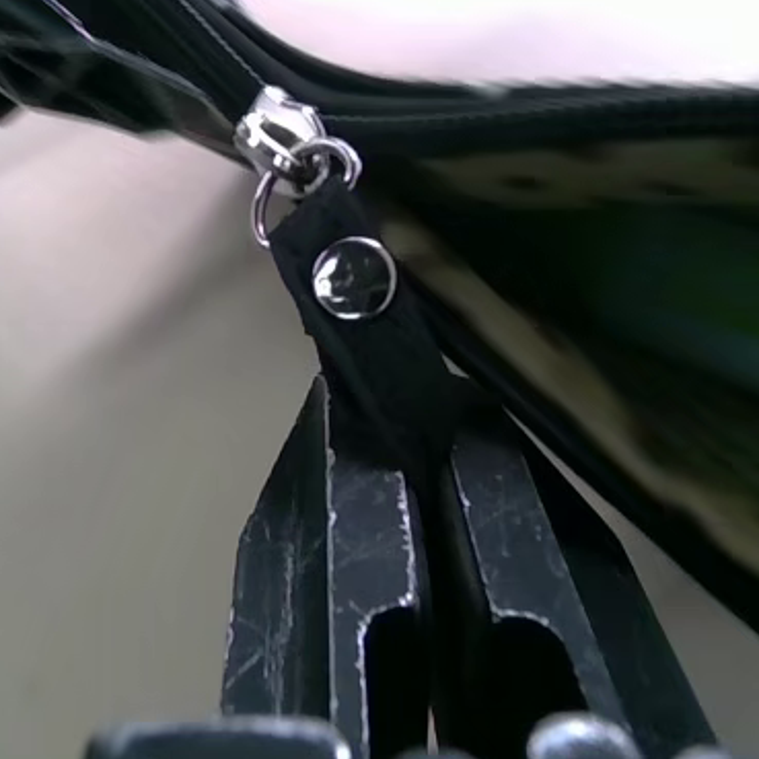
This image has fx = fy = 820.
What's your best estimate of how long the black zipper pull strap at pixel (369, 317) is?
roughly 0.030 m
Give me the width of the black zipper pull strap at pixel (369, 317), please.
roughly 0.010 m
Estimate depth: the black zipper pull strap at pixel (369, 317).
roughly 0.077 m
